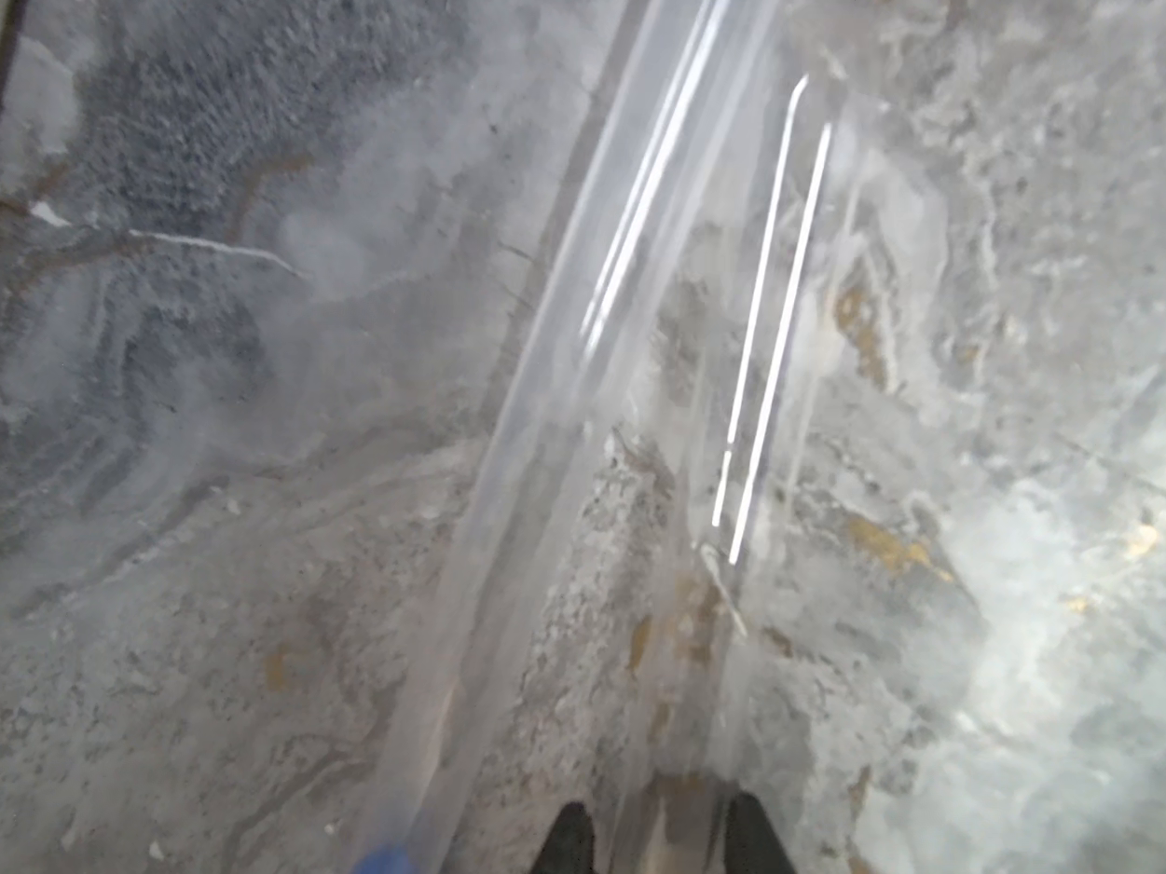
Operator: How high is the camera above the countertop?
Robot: The camera is 8.7 centimeters above the countertop.
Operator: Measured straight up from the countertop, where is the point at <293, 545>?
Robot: Relative to the countertop, the height of the point at <293, 545> is 0.0 centimeters.
